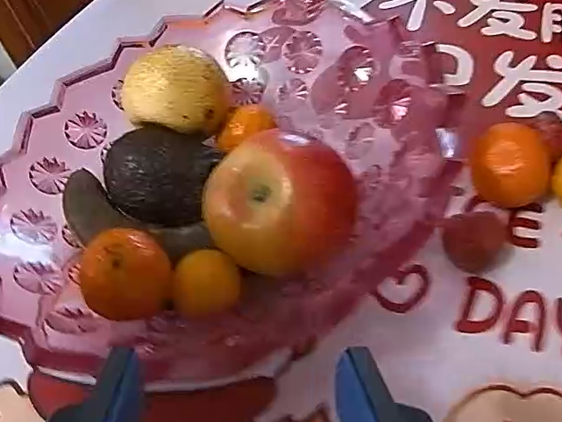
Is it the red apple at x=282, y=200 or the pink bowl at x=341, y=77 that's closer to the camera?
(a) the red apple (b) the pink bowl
(a) the red apple

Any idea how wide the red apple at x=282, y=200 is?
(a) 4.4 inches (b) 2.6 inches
(b) 2.6 inches

